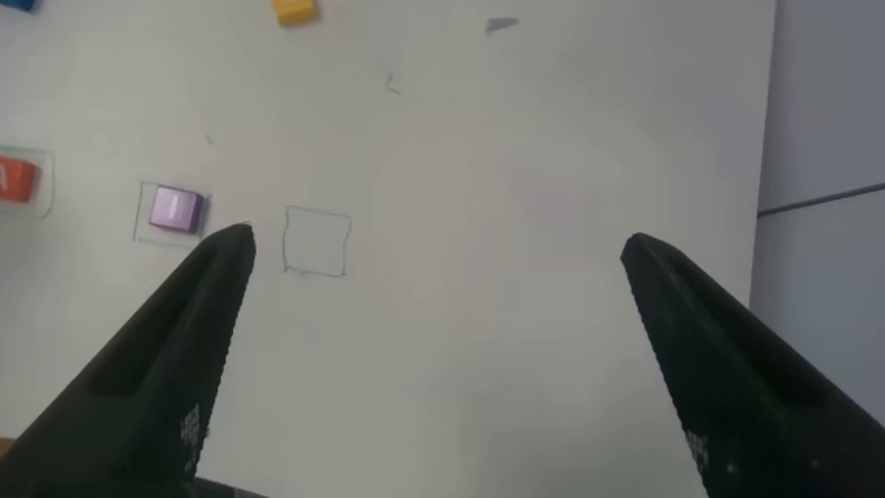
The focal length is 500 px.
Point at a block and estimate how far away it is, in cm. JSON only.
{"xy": [3, 173], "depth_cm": 35.3}
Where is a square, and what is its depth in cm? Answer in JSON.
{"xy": [318, 229], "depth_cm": 38.6}
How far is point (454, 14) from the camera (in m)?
0.406
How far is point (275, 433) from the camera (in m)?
0.373
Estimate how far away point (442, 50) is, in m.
0.403
